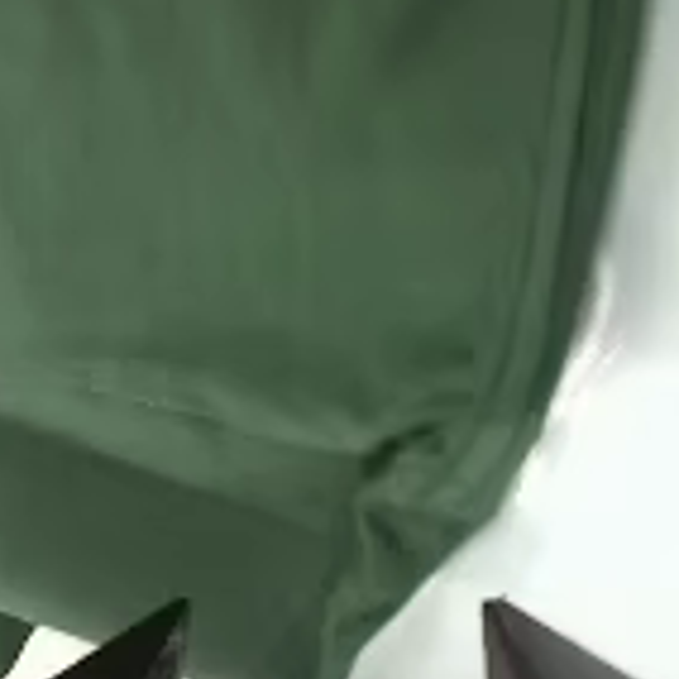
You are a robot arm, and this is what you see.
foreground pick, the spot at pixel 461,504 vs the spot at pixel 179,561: the spot at pixel 461,504
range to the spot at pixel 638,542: 19.6 cm
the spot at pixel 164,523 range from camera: 28.1 cm
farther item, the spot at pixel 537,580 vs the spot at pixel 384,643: the spot at pixel 384,643
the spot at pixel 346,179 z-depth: 19.7 cm
